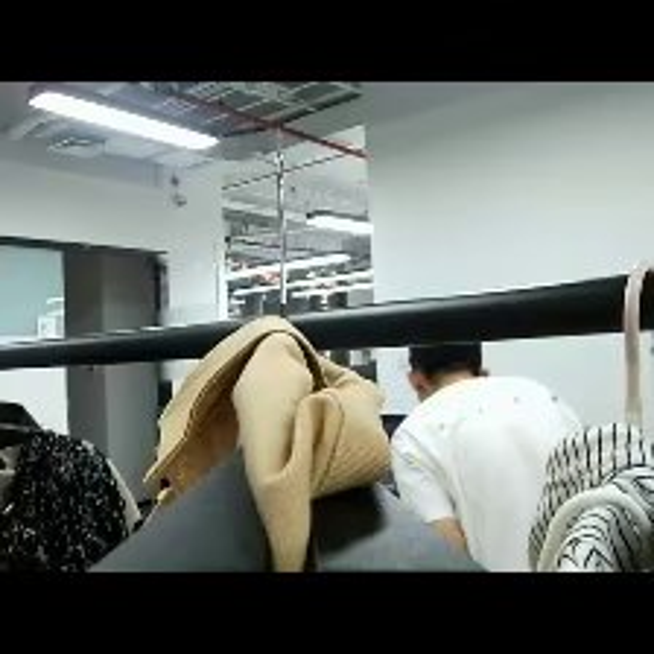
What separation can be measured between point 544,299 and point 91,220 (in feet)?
14.832

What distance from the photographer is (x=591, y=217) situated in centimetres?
288.5

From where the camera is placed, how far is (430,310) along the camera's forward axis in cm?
38.3

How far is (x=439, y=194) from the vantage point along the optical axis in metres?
3.470

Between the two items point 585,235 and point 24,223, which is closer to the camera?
point 585,235

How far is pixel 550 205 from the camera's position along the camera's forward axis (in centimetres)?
302.3

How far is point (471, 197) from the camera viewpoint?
3327 mm

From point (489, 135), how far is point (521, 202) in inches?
15.91

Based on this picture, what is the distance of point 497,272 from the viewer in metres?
3.191

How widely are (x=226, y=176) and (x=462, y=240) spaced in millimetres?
2280

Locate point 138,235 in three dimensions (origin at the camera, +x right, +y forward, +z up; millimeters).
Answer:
(-1013, 4688, 885)

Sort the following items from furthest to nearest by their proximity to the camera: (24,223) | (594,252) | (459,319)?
1. (24,223)
2. (594,252)
3. (459,319)

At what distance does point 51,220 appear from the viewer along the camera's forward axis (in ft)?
14.391

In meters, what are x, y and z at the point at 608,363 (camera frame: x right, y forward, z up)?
(1.364, 2.809, -0.010)

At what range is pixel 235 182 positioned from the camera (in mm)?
5049

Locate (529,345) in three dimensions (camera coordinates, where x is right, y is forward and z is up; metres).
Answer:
(1.127, 3.058, 0.069)

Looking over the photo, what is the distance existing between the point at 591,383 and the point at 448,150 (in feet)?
4.608

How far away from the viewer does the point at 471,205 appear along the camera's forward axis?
332.3 centimetres

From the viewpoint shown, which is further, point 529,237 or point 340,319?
point 529,237

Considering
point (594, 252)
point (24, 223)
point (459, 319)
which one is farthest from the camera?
point (24, 223)

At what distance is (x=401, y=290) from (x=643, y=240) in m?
1.216

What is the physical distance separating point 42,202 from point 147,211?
709 millimetres

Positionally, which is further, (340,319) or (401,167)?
(401,167)
